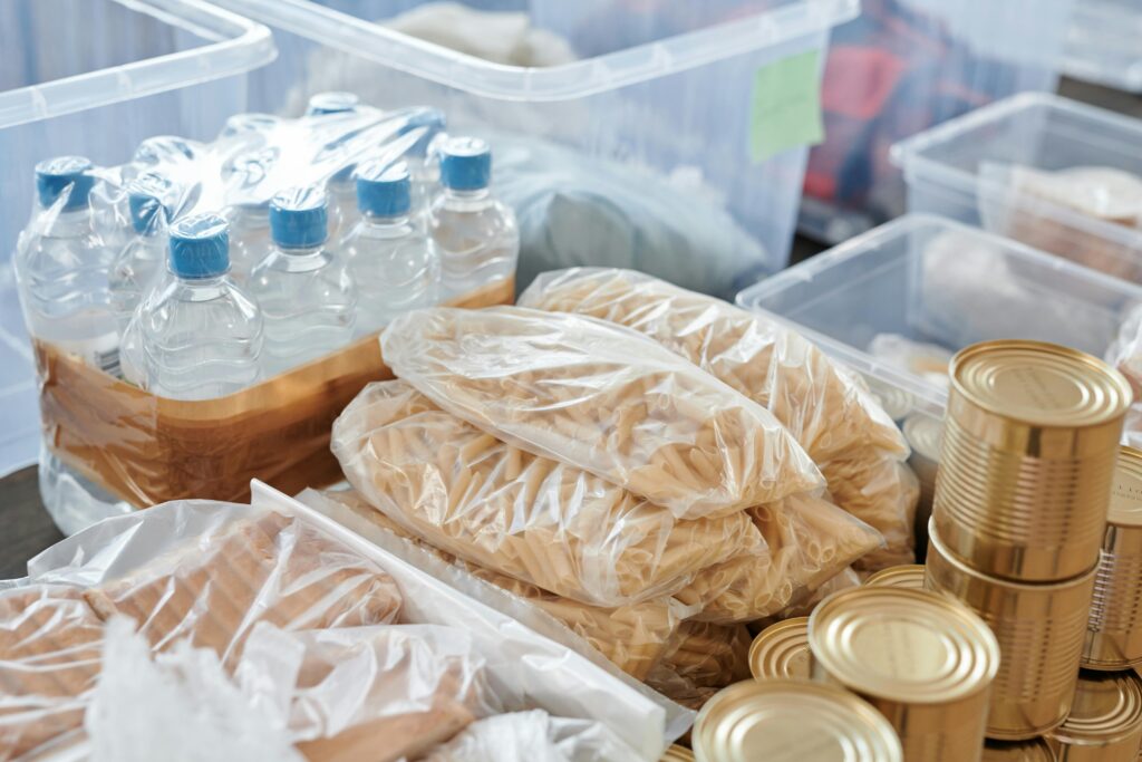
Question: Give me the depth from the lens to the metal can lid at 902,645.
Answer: 81.3cm

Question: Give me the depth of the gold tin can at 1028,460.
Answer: 80.2cm

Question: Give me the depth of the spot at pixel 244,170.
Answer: 106.3cm

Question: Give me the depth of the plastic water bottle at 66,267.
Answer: 106.1cm

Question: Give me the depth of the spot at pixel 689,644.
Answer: 96.2cm

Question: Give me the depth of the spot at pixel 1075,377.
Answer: 84.4cm

